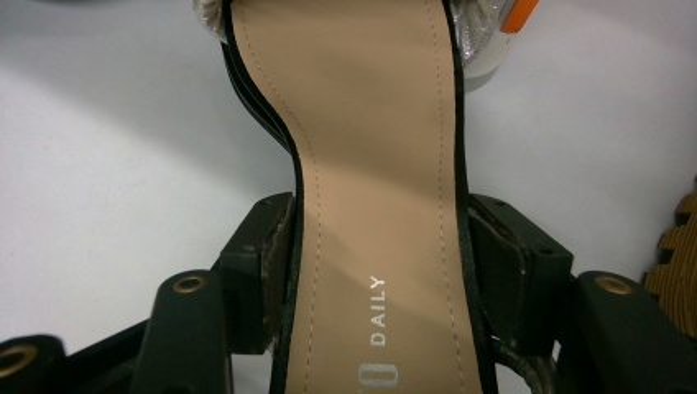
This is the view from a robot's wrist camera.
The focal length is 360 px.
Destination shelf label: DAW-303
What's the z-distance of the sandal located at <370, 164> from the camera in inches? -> 3.6 inches
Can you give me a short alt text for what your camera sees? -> A black robotic gripper holds a sandal with a tan, stitched insole above a white surface.
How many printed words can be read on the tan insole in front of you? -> One word
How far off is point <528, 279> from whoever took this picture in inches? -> 2.7 inches
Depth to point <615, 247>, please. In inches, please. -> 5.4 inches
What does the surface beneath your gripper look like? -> A plain white surface
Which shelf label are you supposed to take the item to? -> DAW-303
